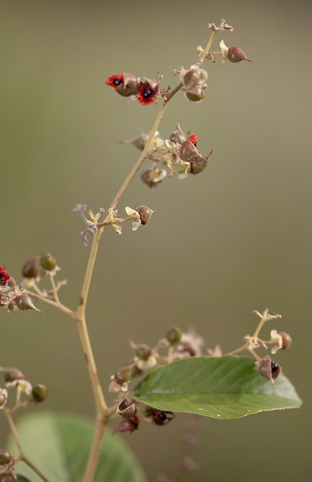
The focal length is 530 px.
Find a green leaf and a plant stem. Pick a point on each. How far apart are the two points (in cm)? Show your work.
Green leaf: pixel (215, 388), depth ≈ 17.5 cm
Plant stem: pixel (91, 367), depth ≈ 17.5 cm
Offset in the image plane ≈ 4.2 cm
Depth offset = 17.5 - 17.5 = 0.0 cm
Distance = √(offset in the image plane² + depth offset²) = √(4.2² + 0.0²) = 4.2 cm
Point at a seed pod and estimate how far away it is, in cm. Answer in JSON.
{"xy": [268, 369], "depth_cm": 16.5}
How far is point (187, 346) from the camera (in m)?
0.207
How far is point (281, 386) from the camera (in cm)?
18.2
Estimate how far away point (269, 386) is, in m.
0.177
